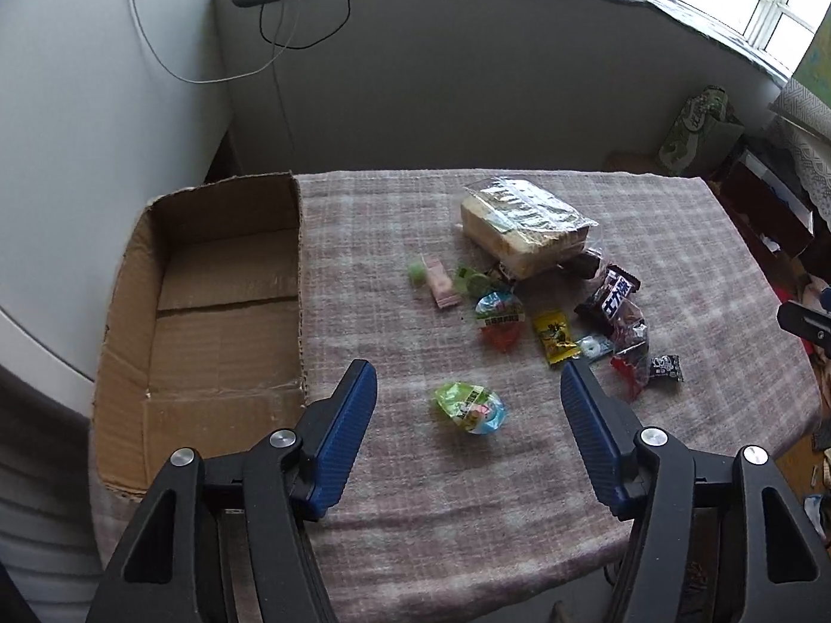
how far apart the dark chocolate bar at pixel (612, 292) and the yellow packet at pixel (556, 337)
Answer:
Roughly 7.4 cm.
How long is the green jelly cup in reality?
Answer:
Roughly 5.3 cm.
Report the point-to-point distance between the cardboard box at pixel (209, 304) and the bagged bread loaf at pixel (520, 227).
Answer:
Roughly 27.4 cm.
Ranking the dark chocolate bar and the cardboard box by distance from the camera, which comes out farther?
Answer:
The dark chocolate bar.
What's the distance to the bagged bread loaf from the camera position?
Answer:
Roughly 28.8 cm.
